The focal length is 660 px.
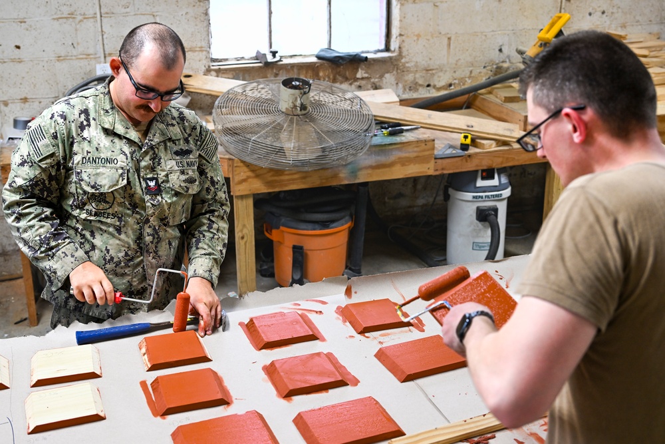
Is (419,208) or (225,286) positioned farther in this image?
(419,208)

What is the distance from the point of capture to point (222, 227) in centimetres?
247

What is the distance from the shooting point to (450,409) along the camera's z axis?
1757 mm

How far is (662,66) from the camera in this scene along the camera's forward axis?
15.1 feet

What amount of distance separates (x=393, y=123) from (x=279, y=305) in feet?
6.59

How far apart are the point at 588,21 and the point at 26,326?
14.8ft

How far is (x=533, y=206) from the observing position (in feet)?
18.5

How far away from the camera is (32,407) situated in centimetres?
165

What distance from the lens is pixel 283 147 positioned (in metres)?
3.36

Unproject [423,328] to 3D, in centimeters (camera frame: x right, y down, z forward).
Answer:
(30, 35, 214)

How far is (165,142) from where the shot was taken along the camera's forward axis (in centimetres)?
232

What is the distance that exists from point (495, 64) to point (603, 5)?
1000 millimetres

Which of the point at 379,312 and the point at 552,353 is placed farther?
the point at 379,312

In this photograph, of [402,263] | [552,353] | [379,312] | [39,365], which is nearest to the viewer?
[552,353]

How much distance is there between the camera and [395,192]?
5.18 metres

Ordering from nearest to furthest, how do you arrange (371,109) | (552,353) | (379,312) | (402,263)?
(552,353) < (379,312) < (371,109) < (402,263)

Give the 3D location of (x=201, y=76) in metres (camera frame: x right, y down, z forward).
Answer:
(-0.82, -0.91, 4.12)

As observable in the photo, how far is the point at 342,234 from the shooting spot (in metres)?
4.03

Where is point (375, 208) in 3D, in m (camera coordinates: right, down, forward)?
(0.34, -0.10, 5.20)

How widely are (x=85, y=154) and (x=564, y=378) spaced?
172 centimetres

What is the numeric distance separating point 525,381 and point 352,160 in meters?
2.71

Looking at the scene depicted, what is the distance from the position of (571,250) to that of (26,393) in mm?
1439

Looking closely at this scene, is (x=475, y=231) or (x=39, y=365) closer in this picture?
(x=39, y=365)
